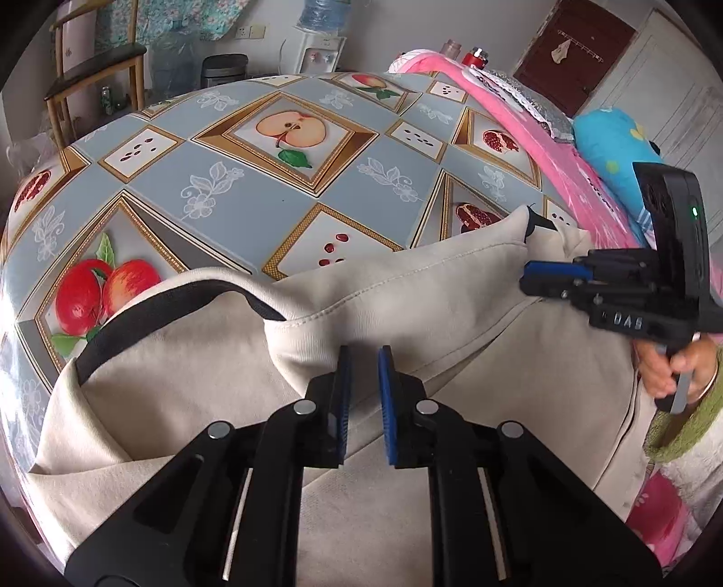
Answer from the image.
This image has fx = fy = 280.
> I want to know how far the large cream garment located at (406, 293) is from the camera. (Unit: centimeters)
Approx. 12.9 centimeters.
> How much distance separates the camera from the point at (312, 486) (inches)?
Approx. 3.5 inches.
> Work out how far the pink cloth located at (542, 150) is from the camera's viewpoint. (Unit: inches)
Approx. 14.9 inches.
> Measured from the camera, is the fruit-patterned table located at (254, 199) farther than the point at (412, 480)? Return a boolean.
True
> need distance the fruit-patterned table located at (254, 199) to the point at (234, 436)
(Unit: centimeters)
Approx. 15.3 centimeters.
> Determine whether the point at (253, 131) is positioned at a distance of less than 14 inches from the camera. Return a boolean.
True
